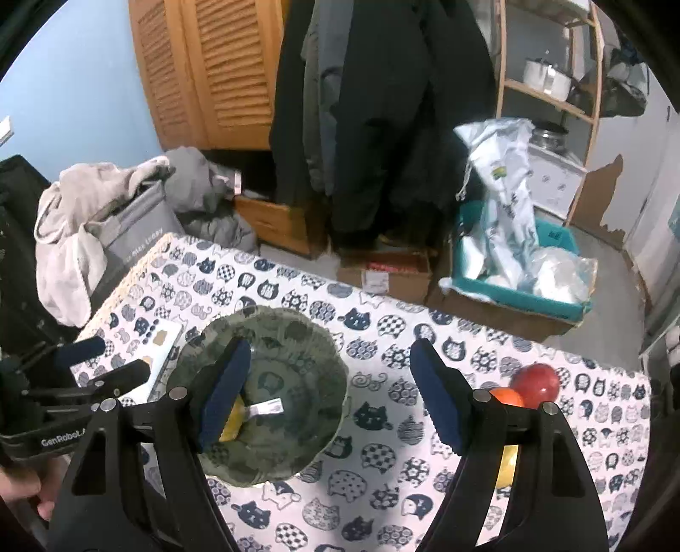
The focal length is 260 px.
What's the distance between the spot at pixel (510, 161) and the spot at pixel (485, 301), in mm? ~298 mm
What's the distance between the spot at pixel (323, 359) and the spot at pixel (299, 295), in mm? ~113 mm
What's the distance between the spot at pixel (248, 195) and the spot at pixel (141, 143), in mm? ~594 mm
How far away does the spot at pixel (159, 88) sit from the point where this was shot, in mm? ~669 mm
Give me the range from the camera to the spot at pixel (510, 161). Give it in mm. ~410 mm
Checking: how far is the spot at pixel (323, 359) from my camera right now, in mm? ~345 mm
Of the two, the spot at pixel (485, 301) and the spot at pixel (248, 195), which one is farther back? the spot at pixel (248, 195)
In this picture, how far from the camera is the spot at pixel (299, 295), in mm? ~411 mm
